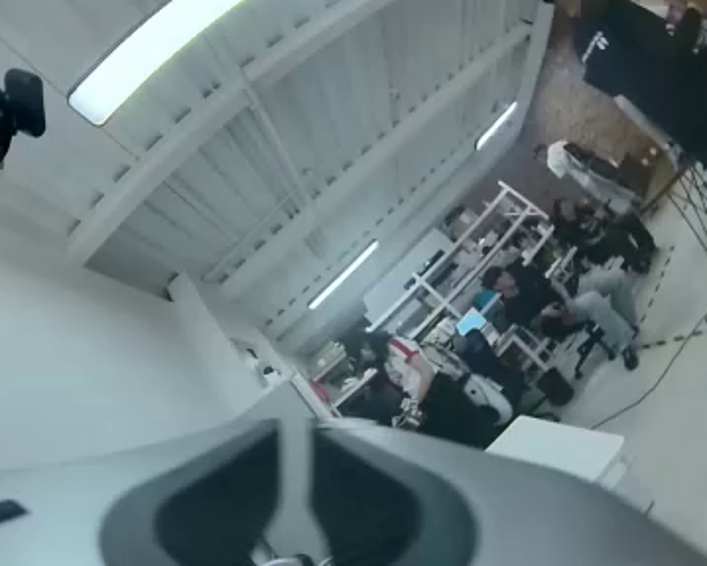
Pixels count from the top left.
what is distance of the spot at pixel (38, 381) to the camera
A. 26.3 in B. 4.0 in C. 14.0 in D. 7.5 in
A. 26.3 in
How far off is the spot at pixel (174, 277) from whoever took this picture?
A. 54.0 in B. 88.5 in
B. 88.5 in
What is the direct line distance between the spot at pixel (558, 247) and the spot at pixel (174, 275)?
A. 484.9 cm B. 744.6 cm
A. 484.9 cm
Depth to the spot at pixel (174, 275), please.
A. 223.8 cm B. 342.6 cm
A. 223.8 cm
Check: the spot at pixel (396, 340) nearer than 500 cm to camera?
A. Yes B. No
A. Yes
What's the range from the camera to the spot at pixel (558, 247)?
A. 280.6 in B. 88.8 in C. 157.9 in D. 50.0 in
C. 157.9 in
